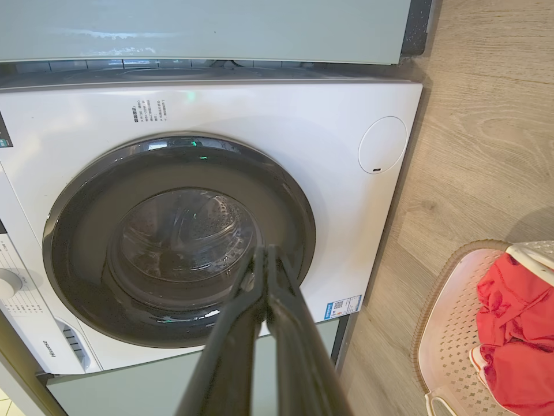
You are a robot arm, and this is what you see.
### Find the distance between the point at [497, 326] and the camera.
39.2 cm.

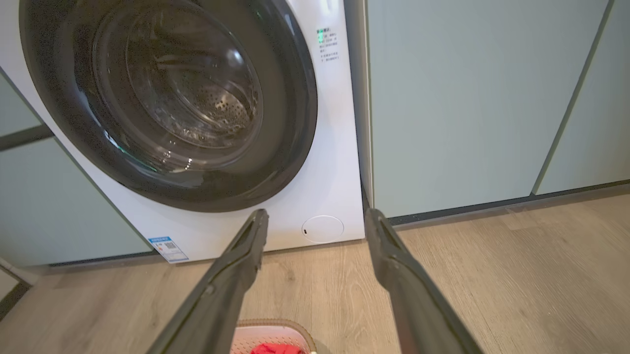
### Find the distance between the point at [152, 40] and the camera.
40.1 cm.

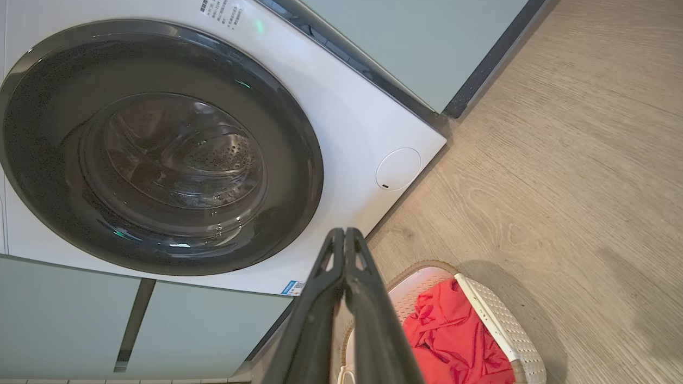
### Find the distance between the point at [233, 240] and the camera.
58.5 cm.

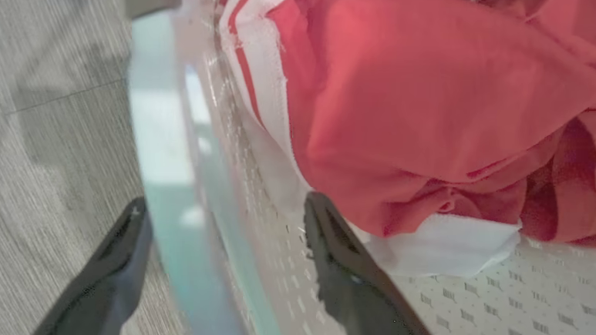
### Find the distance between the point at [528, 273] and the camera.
20.1 cm.

